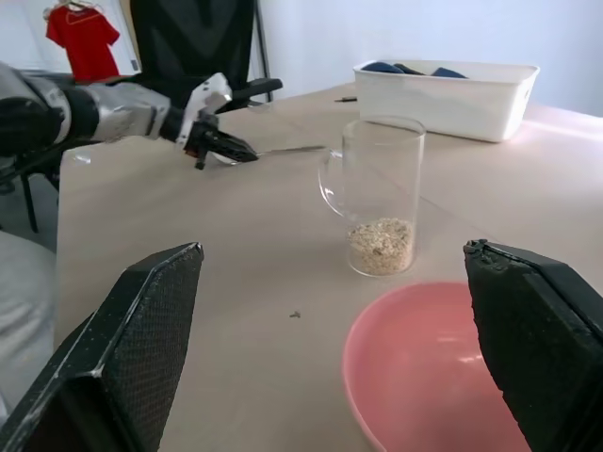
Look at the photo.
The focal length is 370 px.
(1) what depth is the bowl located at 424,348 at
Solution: 9.6 inches
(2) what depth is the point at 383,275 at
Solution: 12.7 inches
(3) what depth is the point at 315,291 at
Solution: 12.4 inches
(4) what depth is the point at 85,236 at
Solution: 16.7 inches
